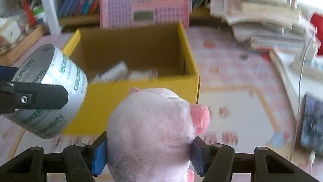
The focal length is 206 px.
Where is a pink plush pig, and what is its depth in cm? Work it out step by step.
Pixel: (152, 138)
Opposite edges: (106, 138), (192, 141)
Span in the image = sqrt((192 - 106)**2 + (141 - 138)**2) = 86 px
True span ~ 5.1 cm
Distance = focal length * true span / span in the image = 206 * 5.1 / 86 = 12.2 cm
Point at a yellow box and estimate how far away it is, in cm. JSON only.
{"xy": [102, 102], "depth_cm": 29.9}
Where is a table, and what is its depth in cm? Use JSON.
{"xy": [240, 100], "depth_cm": 39.7}
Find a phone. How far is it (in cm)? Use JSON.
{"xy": [316, 127], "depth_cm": 28.8}
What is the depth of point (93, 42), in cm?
46.7
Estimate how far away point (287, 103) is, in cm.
37.4
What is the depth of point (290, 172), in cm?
6.3
